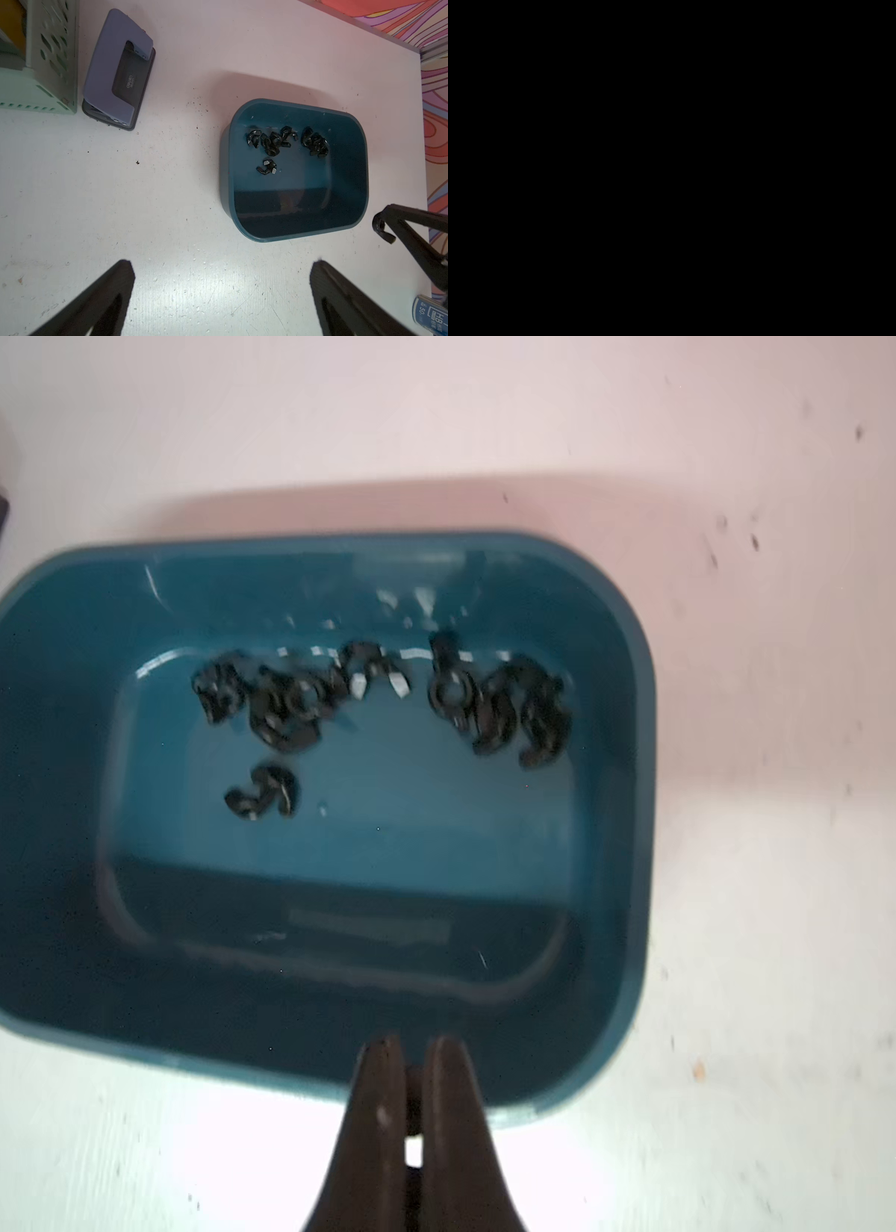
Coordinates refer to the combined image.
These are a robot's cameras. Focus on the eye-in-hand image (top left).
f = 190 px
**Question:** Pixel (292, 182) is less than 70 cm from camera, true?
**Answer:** Yep.

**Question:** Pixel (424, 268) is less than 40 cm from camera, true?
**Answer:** Yep.

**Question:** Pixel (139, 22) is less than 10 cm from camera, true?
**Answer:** Nope.

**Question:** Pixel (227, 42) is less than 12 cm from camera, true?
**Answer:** Nope.

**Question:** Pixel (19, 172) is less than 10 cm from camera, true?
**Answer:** Nope.

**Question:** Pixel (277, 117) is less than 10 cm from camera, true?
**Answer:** Nope.

